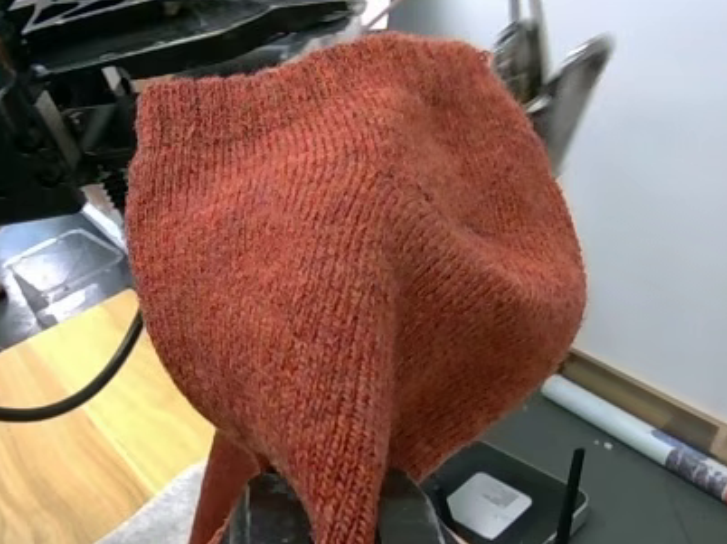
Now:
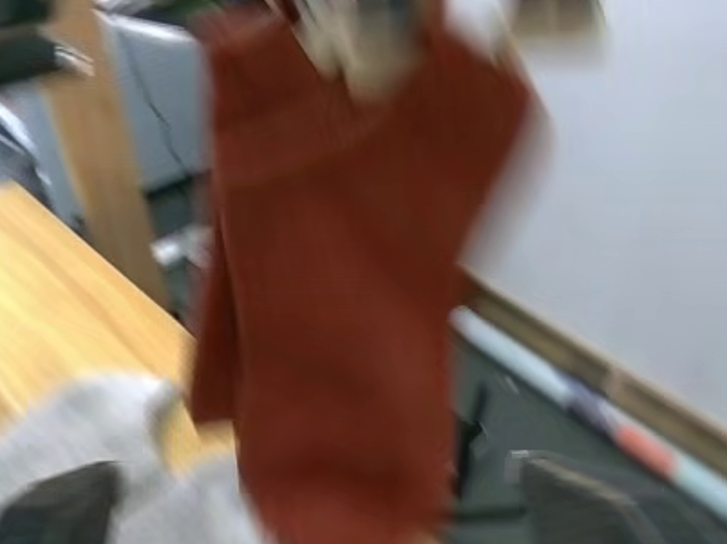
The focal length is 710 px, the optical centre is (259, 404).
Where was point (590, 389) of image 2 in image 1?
[695, 448]
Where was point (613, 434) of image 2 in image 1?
[723, 492]
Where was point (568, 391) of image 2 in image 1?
[670, 450]
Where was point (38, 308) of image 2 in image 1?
[163, 399]
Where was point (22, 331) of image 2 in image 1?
[151, 421]
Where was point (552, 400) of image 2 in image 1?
[653, 459]
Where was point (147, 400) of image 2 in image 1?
hidden
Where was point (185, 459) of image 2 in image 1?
hidden
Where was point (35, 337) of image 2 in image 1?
[162, 425]
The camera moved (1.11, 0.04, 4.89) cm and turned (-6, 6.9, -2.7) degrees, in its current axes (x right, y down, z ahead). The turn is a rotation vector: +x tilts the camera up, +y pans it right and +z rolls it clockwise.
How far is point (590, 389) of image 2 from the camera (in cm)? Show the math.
Same point in image 1: (695, 448)
Lens distortion: small
Corrected for the turn = (695, 448) rotated by (6, -6.9, 2.7) degrees = (583, 390)
Shift in x = 583 - 590 = -7 px, too small to triangulate
Estimated depth: about 118.5 cm
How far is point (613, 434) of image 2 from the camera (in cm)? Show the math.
Same point in image 1: (723, 492)
Lens distortion: small
Corrected for the turn = (723, 492) rotated by (6, -6.9, 2.7) degrees = (604, 432)
Shift in x = 604 - 613 = -9 px, too small to triangulate
Estimated depth: about 112.1 cm
